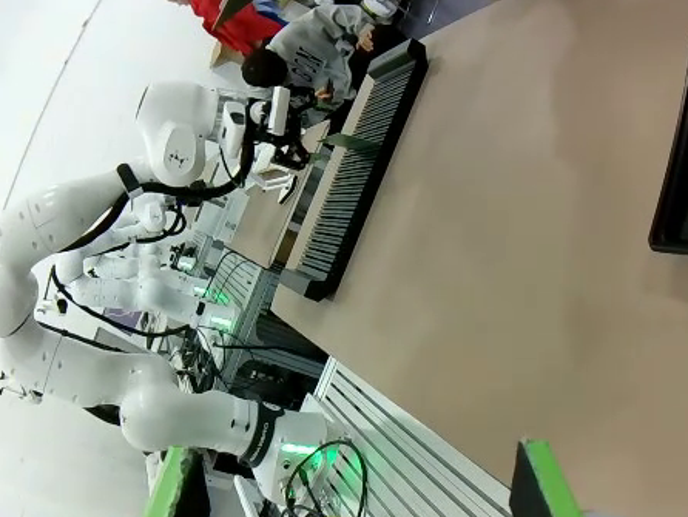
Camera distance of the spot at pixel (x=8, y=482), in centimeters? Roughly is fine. 343
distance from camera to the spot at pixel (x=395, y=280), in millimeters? 733
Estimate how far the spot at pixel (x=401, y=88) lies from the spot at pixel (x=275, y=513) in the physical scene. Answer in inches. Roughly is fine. 34
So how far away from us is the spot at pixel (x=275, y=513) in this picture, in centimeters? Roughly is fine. 105
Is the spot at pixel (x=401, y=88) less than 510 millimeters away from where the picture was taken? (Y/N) N
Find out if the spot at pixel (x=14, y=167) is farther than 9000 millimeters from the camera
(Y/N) N
